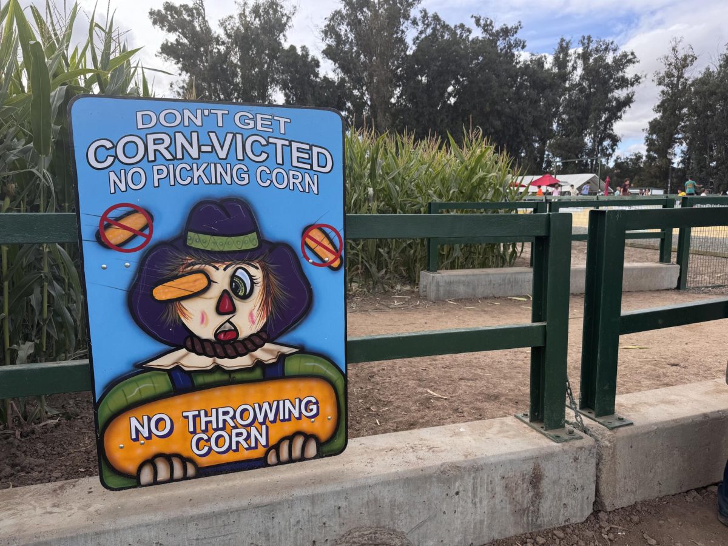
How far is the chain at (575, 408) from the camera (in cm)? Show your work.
Edges: (567, 375), (588, 433)
Actual size ≈ 26.1 cm
Size in pixels = √((588 - 567)² + (433 - 375)²) = 62 px
Focal length ≈ 530 px
Depth = focal length × actual size / size in pixels = 530 × 26.1 / 62 = 223.1 cm
